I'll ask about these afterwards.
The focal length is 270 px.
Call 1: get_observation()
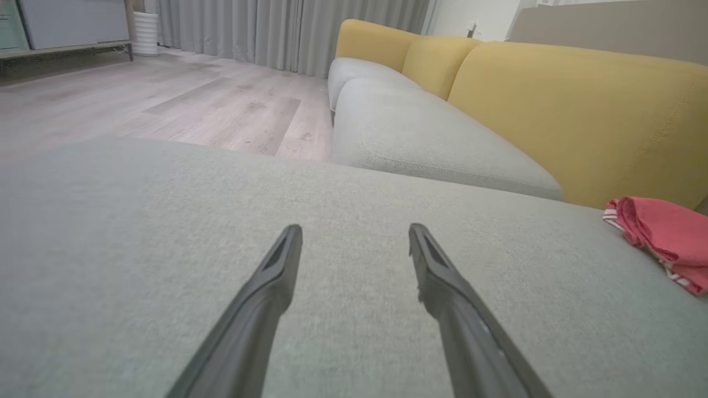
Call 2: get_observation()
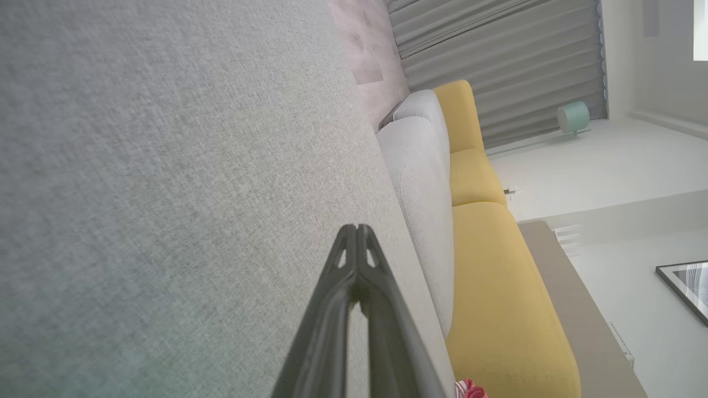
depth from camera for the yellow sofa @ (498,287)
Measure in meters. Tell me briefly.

Approximately 1.00 metres.

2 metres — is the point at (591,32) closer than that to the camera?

No.

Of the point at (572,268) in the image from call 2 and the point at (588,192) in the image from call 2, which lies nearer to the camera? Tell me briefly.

The point at (572,268) in the image from call 2.

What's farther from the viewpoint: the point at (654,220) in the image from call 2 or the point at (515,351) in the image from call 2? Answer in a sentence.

The point at (654,220) in the image from call 2 is the farther one.

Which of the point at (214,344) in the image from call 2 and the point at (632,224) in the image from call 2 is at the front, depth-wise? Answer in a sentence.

That's the point at (214,344) in the image from call 2.

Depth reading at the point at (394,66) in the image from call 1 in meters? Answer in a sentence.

The point at (394,66) in the image from call 1 sits about 2.54 metres away.

